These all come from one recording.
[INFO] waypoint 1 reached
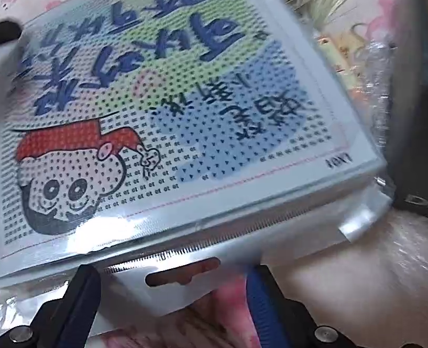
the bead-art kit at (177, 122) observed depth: 12 centimeters
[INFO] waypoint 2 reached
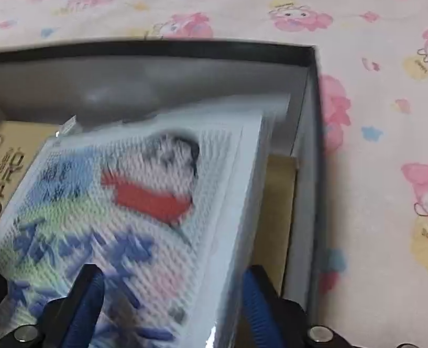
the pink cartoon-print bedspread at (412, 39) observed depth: 31 centimeters
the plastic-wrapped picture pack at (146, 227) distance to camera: 13 centimeters
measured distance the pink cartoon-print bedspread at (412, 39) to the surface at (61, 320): 42 centimeters
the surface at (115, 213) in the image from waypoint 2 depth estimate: 14 centimeters
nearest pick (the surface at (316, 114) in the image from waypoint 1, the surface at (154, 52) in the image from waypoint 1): The surface at (316, 114) in the image from waypoint 1
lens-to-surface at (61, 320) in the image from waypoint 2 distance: 7 centimeters
